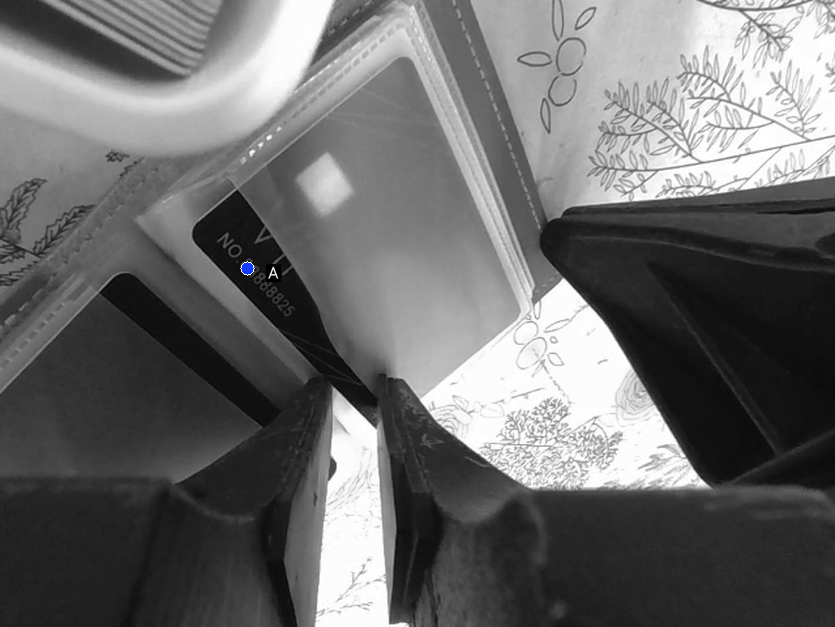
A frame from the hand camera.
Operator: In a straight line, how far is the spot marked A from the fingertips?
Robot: The spot marked A is 2.0 in away.
